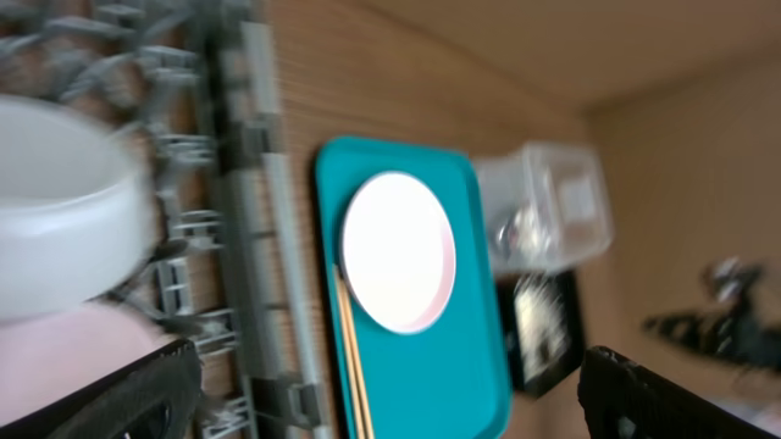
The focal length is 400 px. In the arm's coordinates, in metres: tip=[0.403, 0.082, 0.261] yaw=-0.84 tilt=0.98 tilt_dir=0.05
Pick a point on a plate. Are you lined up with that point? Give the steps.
Plate: at (397, 233)
Where the gripper would land if lowered vertically: (137, 329)
Offset right in the image ≈ 0.259 m
Offset up in the image ≈ 0.111 m
Image right, in the arm's axes = (cos(yaw), sin(yaw)) = (cos(-0.84), sin(-0.84)) = (0.667, -0.745)
Image up, in the arm's axes = (-sin(yaw), cos(yaw)) = (0.745, 0.667)
Move = offset right * image right + offset up * image up = 0.259 * (0.667, -0.745) + 0.111 * (0.745, 0.667) = (0.255, -0.119) m
New position = tip + move = (0.403, 0.082) + (0.255, -0.119) = (0.658, -0.037) m
Length of the move = sqrt(0.255^2 + (-0.119)^2) = 0.281 m
Lined up (within 0.02 m)? 0.281 >= 0.02, so no
